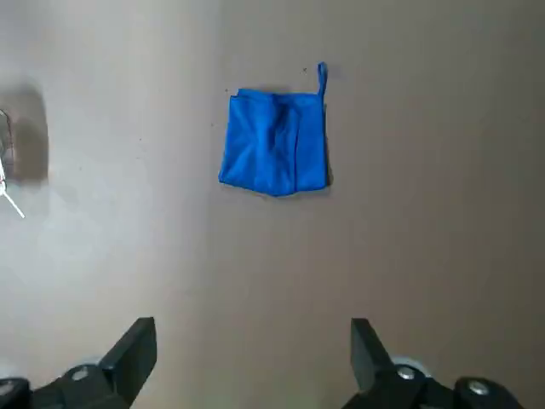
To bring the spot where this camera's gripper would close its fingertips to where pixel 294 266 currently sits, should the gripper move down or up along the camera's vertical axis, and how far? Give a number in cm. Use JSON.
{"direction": "down", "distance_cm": 4.6}

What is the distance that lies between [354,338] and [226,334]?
0.490 m

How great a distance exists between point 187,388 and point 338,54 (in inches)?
24.51

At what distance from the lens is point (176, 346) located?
1.901 feet

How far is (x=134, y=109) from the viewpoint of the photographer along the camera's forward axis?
0.504 metres

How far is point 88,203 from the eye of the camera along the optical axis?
53.2 centimetres

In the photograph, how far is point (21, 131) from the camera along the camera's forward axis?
510mm

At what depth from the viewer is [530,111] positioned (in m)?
0.501

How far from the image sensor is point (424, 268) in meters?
0.551

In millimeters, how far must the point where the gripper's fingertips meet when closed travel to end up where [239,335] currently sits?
456

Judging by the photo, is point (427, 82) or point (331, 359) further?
point (331, 359)

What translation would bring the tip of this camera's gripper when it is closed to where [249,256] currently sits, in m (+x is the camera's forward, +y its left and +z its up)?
(0.392, 0.032, -0.030)

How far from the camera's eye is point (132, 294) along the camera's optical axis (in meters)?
0.561

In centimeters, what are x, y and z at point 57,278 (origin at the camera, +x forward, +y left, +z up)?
(55.6, 36.7, -12.3)

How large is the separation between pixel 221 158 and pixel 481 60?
1.371 ft

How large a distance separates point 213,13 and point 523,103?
0.485 meters

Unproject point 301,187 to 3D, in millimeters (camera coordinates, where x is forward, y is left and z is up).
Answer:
(511, -44, 28)

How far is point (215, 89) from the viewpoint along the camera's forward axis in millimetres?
498

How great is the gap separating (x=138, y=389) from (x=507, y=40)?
0.620 m

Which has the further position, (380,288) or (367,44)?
(380,288)

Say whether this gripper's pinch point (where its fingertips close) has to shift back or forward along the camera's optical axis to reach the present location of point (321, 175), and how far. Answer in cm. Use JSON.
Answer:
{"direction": "forward", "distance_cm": 35.3}

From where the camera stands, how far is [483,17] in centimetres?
47.7

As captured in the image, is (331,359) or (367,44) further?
(331,359)

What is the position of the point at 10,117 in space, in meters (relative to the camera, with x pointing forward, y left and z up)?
(0.506, 0.407, 0.137)

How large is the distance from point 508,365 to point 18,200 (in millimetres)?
885
